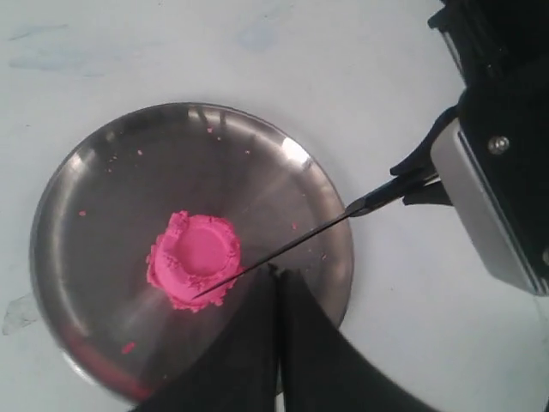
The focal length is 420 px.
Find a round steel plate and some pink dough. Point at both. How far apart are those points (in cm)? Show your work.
Round steel plate: at (204, 159), depth ≈ 39.0 cm
Pink dough: at (195, 255), depth ≈ 32.1 cm
Offset in the image plane ≈ 7.8 cm
Depth offset = 39.0 − 32.1 = 6.9 cm
Straight-line distance = √(offset in the image plane² + depth offset²) = √(7.8² + 6.9²) = 10.4 cm
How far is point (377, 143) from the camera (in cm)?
46.8
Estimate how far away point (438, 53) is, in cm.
57.7
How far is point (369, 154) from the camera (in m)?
0.456
